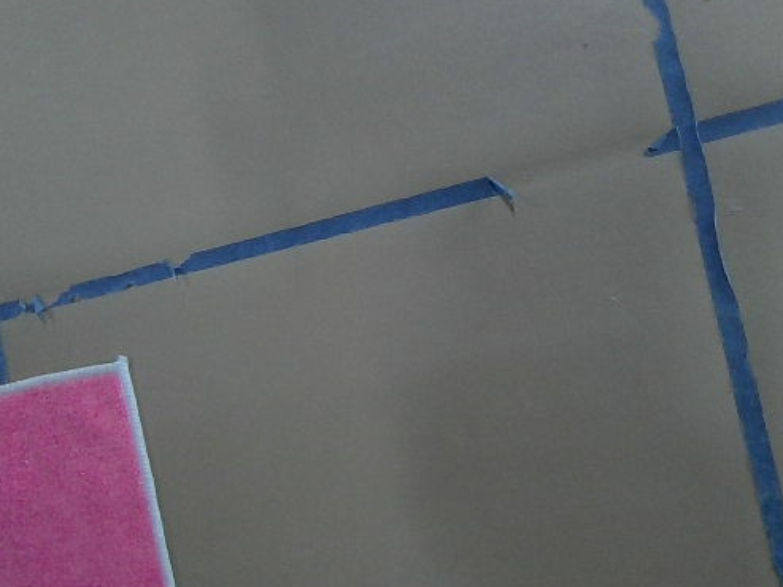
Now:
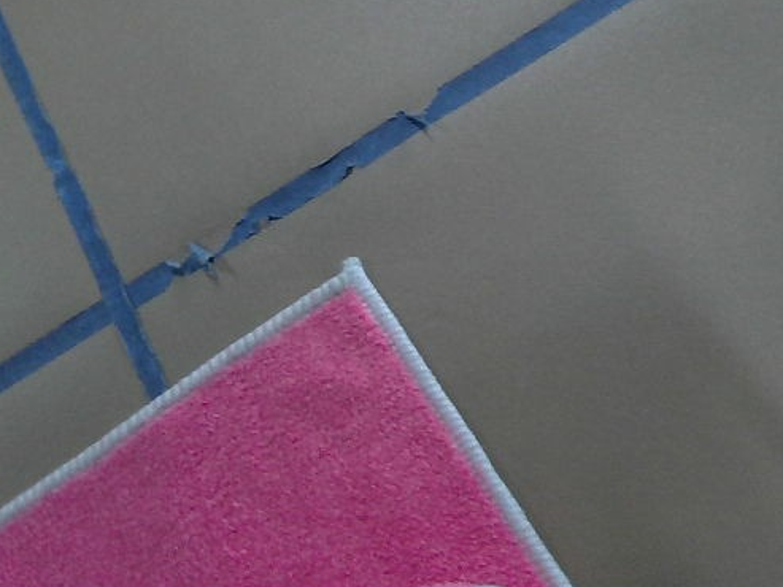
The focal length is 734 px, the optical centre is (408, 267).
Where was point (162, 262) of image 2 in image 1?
[17, 300]
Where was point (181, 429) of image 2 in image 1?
[7, 405]
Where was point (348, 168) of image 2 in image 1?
[130, 284]
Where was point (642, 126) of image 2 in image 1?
[293, 325]
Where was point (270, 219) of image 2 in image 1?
[81, 298]
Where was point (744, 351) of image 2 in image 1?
[302, 473]
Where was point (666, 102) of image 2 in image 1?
[310, 316]
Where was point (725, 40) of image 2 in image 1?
[352, 291]
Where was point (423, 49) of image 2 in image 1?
[191, 226]
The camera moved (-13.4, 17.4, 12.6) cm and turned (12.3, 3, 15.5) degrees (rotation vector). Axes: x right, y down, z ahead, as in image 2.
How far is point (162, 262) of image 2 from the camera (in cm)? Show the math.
In image 1: (17, 300)
Lens distortion: small
Without the rotation = (17, 300) rotated by (-12.3, -3, -15.5) degrees = (-7, 583)
Shift in y = 583 - 262 = 321 px
Pixels from centre = 583 - 267 = 316 px
Depth = (focal length * move down - pixels from centre * move ahead) / shift = (734 * 17.4 - 316 * 12.6) / 321 = (12771.6 - 3981.6) / 321 = 8790 / 321 = 27.4 cm
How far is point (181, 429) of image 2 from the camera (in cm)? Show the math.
In image 1: (7, 405)
Lens distortion: small
Without the rotation = (7, 405) rotated by (-12.3, -3, -15.5) degrees = (0, 707)
Shift in y = 707 - 429 = 278 px
Pixels from centre = 707 - 267 = 440 px
Depth = (focal length * move down - pixels from centre * move ahead) / shift = (734 * 17.4 - 440 * 12.6) / 278 = (12771.6 - 5544) / 278 = 7227.6 / 278 = 26.0 cm
